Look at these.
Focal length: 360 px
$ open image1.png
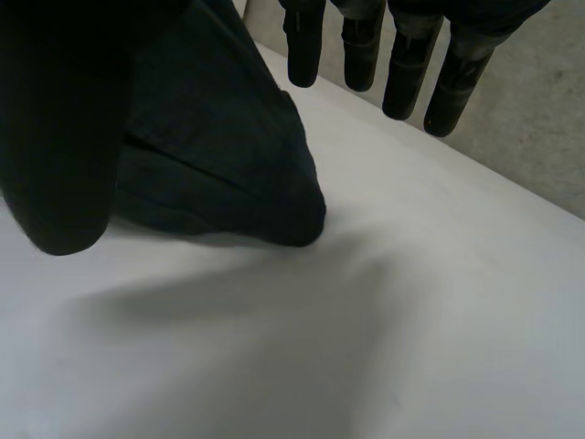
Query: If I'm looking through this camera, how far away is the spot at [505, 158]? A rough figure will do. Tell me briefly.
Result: The depth is 55 cm.
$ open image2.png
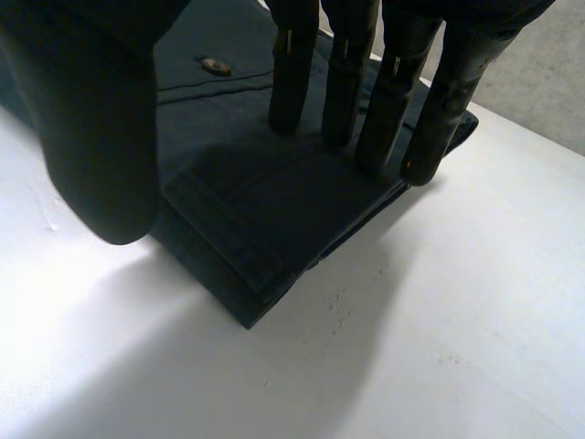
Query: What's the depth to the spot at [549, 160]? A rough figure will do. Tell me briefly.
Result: The depth is 48 cm.
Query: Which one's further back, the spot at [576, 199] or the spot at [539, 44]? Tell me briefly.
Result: The spot at [539, 44].
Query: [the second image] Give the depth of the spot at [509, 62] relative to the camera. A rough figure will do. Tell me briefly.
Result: Looks like 54 cm.
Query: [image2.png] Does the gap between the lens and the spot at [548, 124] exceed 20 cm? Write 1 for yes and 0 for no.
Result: 1
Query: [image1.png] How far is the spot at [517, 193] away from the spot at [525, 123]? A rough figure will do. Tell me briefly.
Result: 11 cm
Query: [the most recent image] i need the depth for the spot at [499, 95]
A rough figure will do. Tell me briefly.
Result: 56 cm from the camera.
